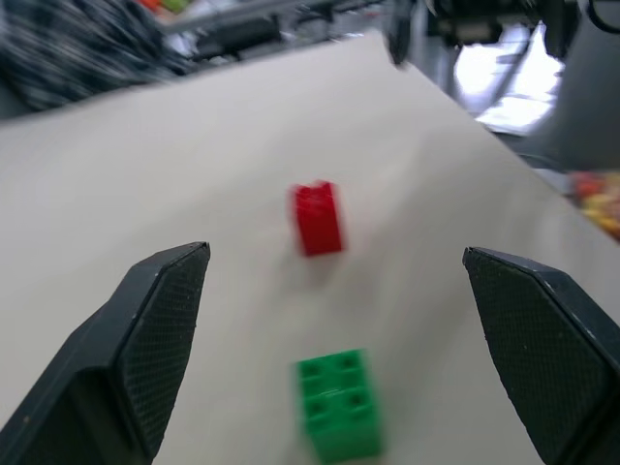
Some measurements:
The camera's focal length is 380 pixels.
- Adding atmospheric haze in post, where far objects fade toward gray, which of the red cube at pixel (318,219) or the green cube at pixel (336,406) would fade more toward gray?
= the red cube
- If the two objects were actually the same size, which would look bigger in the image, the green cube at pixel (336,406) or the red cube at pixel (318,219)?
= the green cube
